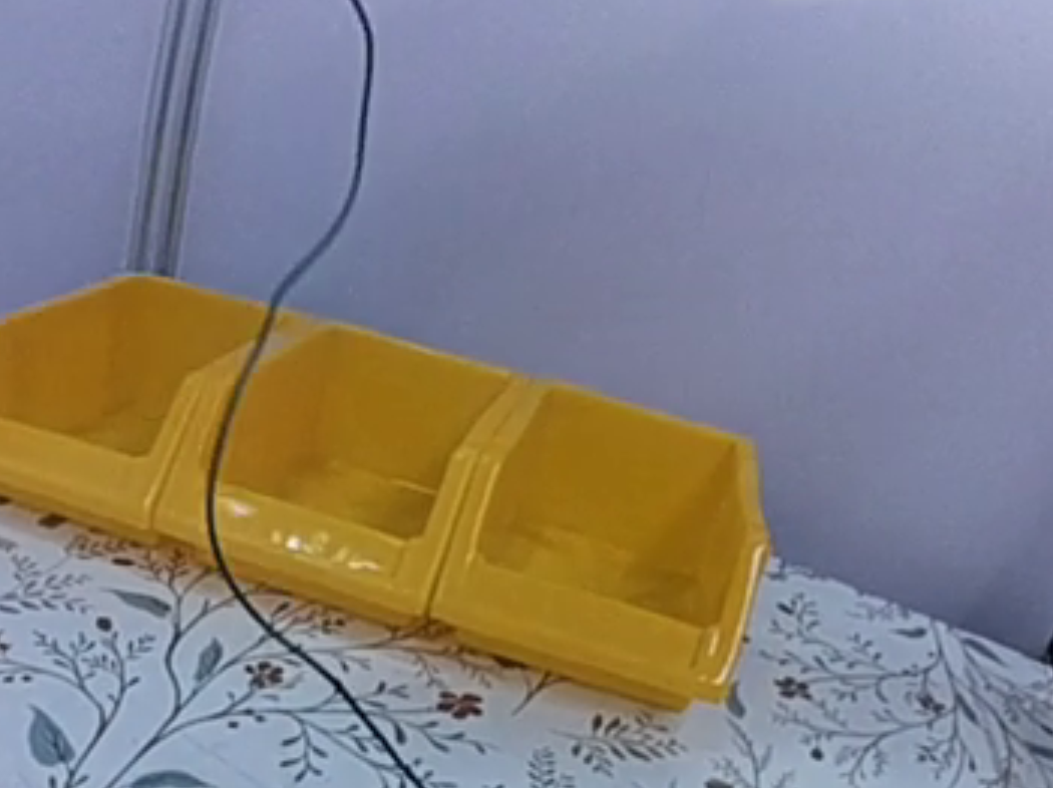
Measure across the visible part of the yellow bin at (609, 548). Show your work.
Physical size ~ 12.0 cm
Opposite edges: (468, 499), (757, 590)
Size in the image = sqrt((757 - 468)**2 + (590 - 499)**2) = 303 px
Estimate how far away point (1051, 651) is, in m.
0.599
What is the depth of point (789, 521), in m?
0.659
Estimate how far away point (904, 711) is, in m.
0.462
